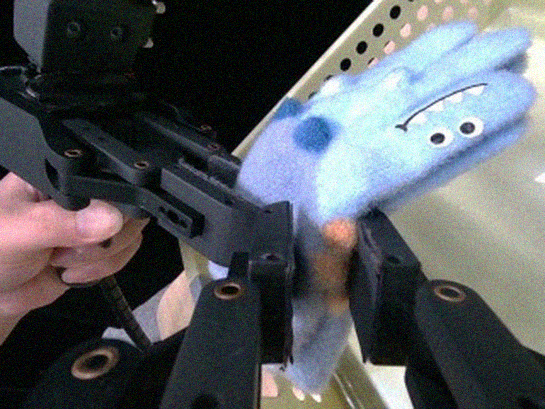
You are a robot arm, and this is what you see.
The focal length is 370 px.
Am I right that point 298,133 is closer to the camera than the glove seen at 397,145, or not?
no
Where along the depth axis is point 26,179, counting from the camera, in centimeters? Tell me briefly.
14.6 cm or so.
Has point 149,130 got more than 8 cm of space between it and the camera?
yes
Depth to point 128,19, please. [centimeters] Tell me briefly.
I'd estimate 17.6 cm.
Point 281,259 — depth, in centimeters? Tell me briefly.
Maybe 7.1 cm.
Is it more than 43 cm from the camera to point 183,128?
no
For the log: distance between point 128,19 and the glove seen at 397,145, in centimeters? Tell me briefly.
About 15.2 cm apart.
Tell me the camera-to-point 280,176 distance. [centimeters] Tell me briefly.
12.3 cm.
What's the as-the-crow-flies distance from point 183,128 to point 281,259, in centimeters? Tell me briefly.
Best guess: 12.3 cm.
